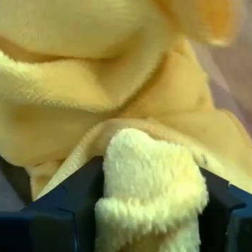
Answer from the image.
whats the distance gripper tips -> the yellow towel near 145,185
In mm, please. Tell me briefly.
Something like 36 millimetres.
